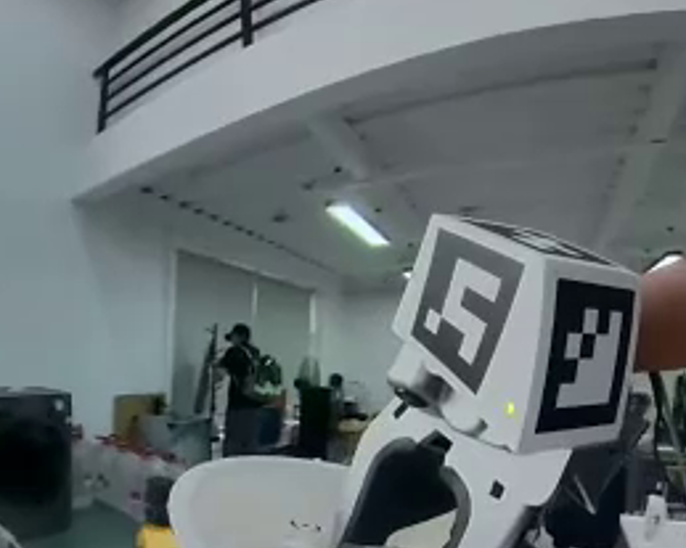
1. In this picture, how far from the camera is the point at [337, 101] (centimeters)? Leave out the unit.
256.2
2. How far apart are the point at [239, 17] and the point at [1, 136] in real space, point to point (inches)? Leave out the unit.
100.3
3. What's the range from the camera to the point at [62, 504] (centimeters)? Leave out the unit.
198.8
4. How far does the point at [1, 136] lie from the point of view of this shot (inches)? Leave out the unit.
119.3
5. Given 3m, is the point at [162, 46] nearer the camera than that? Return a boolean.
false
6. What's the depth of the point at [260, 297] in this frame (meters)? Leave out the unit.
6.813
